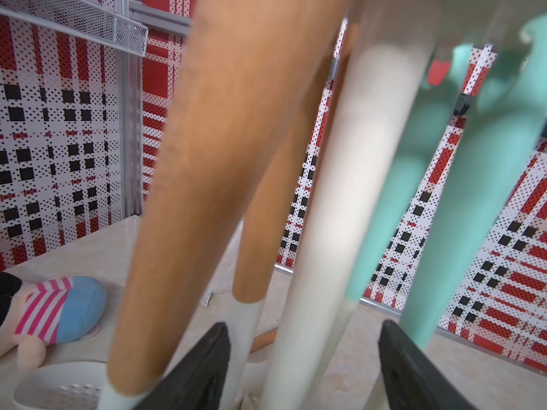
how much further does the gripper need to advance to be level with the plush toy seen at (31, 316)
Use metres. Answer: 0.136 m.
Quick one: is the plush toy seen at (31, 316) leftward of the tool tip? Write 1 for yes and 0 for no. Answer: 1
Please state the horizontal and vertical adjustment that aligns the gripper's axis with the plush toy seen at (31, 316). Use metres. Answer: Left 0.342 m; down 0.163 m.
